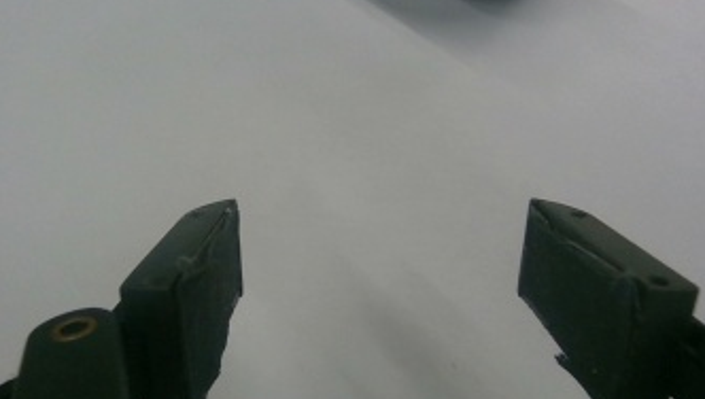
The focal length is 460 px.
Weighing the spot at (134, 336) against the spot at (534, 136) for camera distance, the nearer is the spot at (134, 336).
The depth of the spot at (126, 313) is 6.7 cm.
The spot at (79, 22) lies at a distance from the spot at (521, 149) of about 22.1 cm.
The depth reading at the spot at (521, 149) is 19.7 cm.
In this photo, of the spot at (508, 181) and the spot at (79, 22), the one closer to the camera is the spot at (508, 181).
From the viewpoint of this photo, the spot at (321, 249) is 17.3 cm away.
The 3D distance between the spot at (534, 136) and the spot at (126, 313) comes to 17.9 cm.
